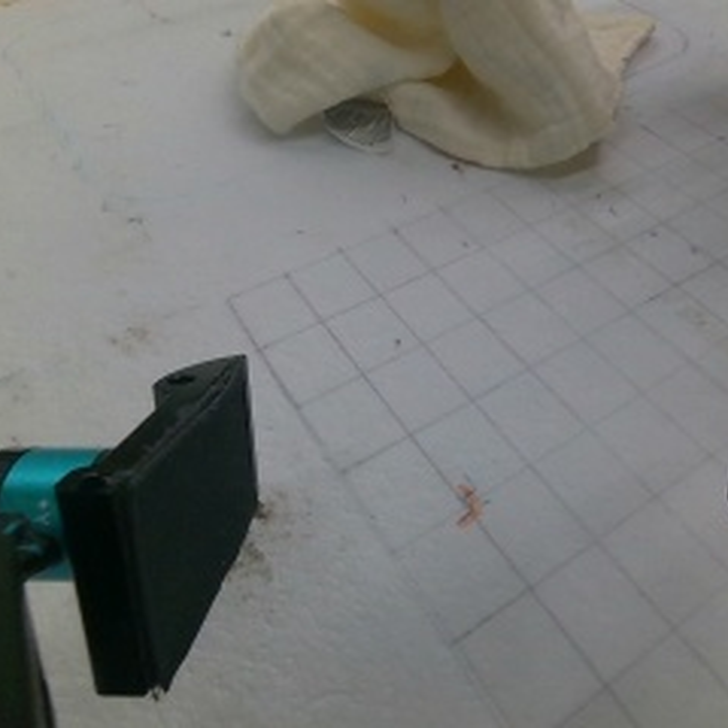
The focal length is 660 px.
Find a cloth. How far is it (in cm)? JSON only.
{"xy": [489, 71], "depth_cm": 23.1}
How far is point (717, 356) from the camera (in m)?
0.186
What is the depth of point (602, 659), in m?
0.133
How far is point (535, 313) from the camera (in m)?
0.196
